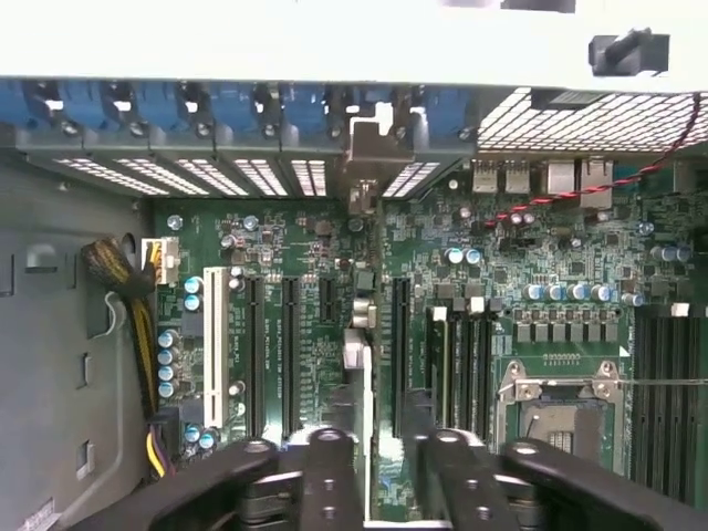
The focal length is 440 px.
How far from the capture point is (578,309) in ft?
0.83

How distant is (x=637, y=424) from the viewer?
0.25 meters

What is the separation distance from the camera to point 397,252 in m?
0.25

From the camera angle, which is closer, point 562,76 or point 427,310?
point 562,76

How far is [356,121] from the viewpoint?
0.446 ft

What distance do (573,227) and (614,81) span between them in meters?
0.17

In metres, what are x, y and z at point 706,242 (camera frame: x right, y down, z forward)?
(0.210, -0.017, 0.256)

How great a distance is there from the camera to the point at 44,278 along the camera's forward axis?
0.16 m

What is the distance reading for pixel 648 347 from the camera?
25.3cm

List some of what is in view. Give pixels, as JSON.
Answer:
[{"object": "gpu", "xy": [366, 427]}]

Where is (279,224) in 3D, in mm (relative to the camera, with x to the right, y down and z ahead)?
(-41, -26, 244)

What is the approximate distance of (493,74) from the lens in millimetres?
97

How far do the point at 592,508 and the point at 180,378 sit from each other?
213 millimetres

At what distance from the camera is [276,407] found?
24.4 cm

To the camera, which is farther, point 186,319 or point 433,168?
point 186,319

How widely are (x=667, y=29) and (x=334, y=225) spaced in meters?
0.17

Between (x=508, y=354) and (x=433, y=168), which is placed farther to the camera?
(x=508, y=354)

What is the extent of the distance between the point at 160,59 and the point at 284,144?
0.05m
